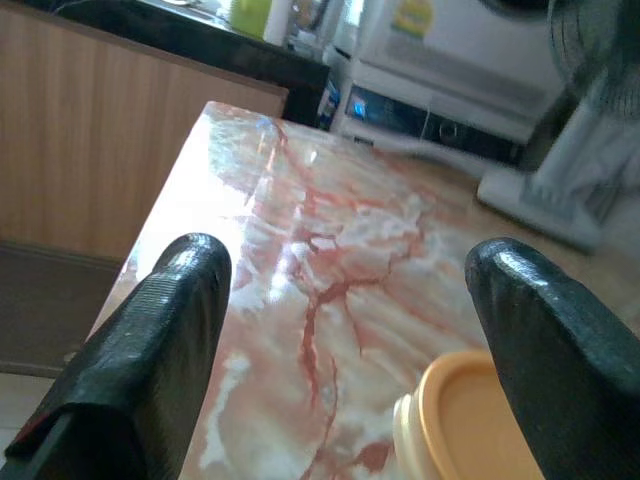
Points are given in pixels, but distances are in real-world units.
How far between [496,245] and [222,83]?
3.350 feet

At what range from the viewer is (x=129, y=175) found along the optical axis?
3.609 ft

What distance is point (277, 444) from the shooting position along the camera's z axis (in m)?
0.201

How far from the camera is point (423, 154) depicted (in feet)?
3.261

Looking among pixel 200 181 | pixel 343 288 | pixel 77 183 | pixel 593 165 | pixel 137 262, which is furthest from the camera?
pixel 77 183

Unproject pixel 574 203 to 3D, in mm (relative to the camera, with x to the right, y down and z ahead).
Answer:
(468, -64, 762)

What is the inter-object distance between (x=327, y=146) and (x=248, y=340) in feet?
1.635

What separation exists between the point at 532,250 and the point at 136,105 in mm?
1109

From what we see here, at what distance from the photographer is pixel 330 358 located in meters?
0.267

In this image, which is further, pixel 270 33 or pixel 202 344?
pixel 270 33

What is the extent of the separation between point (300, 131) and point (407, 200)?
9.53 inches

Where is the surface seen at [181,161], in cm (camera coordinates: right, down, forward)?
(-16.5, -8.7, 45.9)

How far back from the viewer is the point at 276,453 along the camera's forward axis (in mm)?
196

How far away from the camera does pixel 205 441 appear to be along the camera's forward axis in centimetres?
19.0

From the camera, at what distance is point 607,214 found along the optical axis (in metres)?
0.958

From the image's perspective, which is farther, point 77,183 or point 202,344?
point 77,183

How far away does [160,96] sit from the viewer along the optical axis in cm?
100.3
